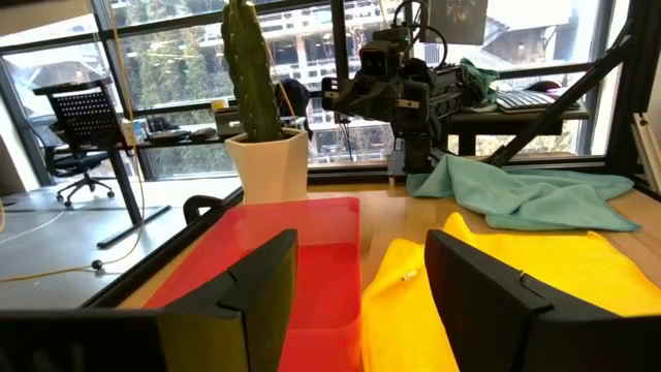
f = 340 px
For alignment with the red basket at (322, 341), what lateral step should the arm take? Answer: 0.7in to the left
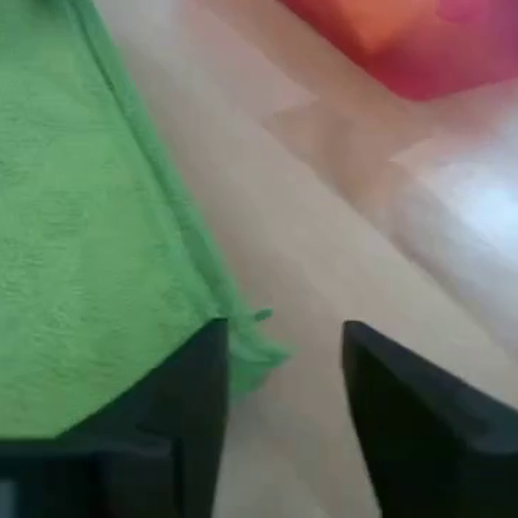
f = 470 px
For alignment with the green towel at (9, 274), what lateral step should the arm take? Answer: 3.1in to the left
